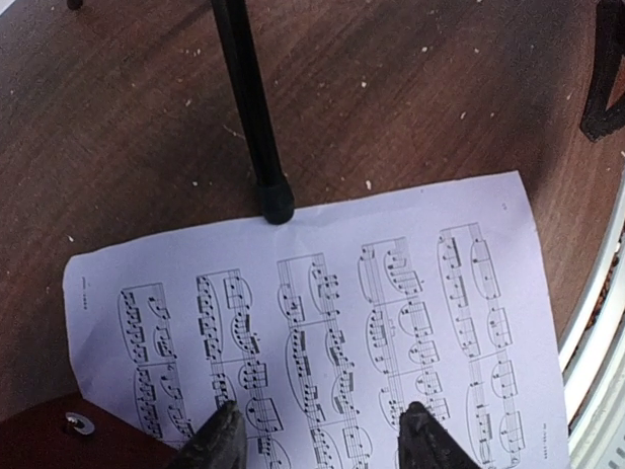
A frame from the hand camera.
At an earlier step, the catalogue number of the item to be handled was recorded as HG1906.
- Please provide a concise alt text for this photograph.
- A page of sheet music lies on a dark brown surface, with two dark gripper fingertips visible at the bottom edge.
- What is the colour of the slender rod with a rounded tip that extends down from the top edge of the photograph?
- The rod is black.
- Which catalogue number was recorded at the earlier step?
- HG1906
- I need to know which of the spot at (57, 447) and the surface at (431, 21) is farther from the camera. Reply in plain English.
- The surface at (431, 21) is more distant.
- The white sheet at (320, 314) — depth? Roughly is fine. Reply in plain English.
- Depth: 17 cm.
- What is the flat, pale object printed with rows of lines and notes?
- It is a sheet of printed music.
